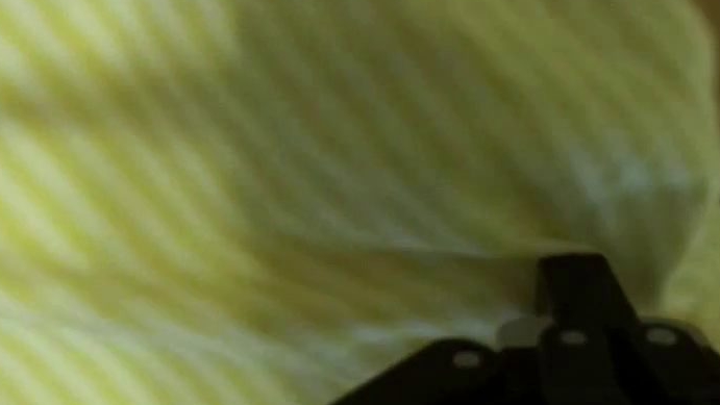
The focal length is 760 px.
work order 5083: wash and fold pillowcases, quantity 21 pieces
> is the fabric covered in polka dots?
no, it has stripes
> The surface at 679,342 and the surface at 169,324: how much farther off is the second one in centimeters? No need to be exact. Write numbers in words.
Five centimetres
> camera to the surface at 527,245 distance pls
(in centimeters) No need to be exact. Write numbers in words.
Seventeen centimetres
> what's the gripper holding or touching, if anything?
it seems to be touching the yellow striped fabric.
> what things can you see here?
there's a yellow and white striped cloth and a black gripper.
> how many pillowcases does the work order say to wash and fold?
the work order says 21 pieces.
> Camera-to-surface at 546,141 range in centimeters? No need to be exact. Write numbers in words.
Sixteen centimetres
